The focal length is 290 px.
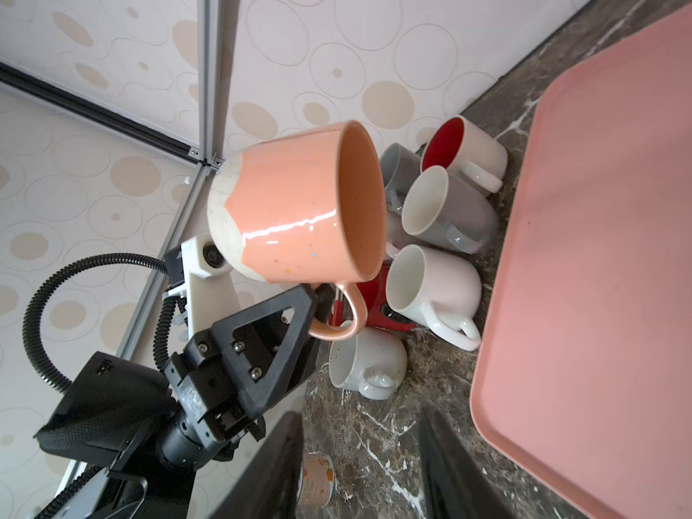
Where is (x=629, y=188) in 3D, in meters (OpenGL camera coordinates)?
(0.240, 0.056, -0.231)

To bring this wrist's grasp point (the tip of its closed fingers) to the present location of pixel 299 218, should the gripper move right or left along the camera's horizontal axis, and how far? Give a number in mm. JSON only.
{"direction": "left", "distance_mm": 27}

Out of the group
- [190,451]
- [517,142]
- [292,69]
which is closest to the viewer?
[190,451]

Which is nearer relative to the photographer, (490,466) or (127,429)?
(127,429)

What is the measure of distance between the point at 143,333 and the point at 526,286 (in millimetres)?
788

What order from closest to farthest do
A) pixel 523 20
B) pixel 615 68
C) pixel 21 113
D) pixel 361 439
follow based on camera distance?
pixel 615 68
pixel 523 20
pixel 361 439
pixel 21 113

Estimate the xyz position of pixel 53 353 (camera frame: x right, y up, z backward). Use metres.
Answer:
(-0.605, -0.182, -0.638)

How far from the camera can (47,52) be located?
25.05 inches

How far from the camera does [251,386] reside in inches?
7.78

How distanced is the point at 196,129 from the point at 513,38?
70.9 cm

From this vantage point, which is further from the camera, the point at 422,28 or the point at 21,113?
the point at 21,113

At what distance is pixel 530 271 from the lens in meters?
0.293

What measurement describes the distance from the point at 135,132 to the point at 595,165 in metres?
0.946

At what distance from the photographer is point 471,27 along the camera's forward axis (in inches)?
16.29

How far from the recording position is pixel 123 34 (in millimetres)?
560

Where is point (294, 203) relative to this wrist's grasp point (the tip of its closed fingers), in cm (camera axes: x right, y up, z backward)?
(-2.9, 7.6, -5.2)

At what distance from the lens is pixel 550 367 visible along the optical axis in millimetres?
250

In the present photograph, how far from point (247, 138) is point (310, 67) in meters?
0.282

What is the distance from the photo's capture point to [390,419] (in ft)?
1.417

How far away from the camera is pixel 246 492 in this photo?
0.063 m

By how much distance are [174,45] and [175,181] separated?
338 mm

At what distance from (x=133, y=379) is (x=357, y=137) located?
0.237 m

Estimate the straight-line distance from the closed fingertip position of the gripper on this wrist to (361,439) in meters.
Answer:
0.450

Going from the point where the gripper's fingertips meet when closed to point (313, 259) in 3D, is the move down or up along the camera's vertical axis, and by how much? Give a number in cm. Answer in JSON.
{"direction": "up", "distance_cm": 5.0}

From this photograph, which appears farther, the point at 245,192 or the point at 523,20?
the point at 523,20

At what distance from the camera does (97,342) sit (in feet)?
2.199

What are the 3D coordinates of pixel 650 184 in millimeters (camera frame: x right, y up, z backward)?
(245, 56, -219)
